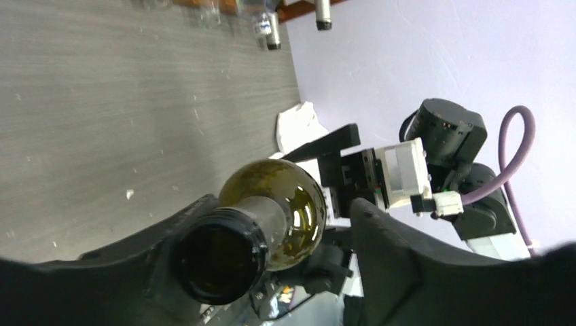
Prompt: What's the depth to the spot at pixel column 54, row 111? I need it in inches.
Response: 10.6 inches from the camera.

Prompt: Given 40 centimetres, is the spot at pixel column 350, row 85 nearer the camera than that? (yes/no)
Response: No.

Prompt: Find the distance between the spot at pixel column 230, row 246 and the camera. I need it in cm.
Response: It's roughly 8.4 centimetres from the lens.

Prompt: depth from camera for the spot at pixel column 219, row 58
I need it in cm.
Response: 48.7 centimetres from the camera.

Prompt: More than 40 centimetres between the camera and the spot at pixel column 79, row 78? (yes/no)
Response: No.

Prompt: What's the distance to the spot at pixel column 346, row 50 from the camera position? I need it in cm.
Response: Maybe 71.3 centimetres.

